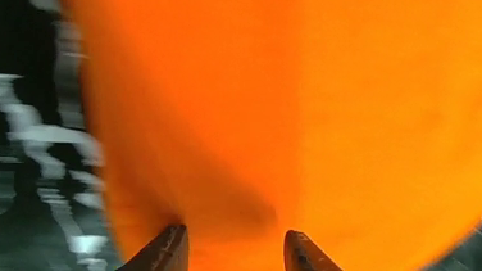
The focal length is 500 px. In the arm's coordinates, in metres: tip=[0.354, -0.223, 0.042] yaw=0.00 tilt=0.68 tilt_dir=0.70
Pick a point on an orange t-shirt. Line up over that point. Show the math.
Orange t-shirt: pixel (340, 54)
Spot straight below the gripper: (220, 228)
Gap right in the picture ≈ 0.040 m
Gap up in the picture ≈ 0.051 m
Picture right, in the arm's axes = (cos(yaw), sin(yaw)) = (cos(0.00), sin(0.00)) = (1.000, 0.000)
Picture up, in the arm's axes = (-sin(yaw), cos(yaw)) = (0.000, 1.000)
Move = gap right · picture right + gap up · picture up = 0.040 · (1.000, 0.000) + 0.051 · (0.000, 1.000) = (0.040, 0.051) m
Goal = tip + move = (0.354, -0.223) + (0.040, 0.051) = (0.394, -0.172) m
Distance to move = √(0.040² + 0.051²) = 0.065 m
Already lined up (within 0.02 m)? 0.065 ≥ 0.02, so no
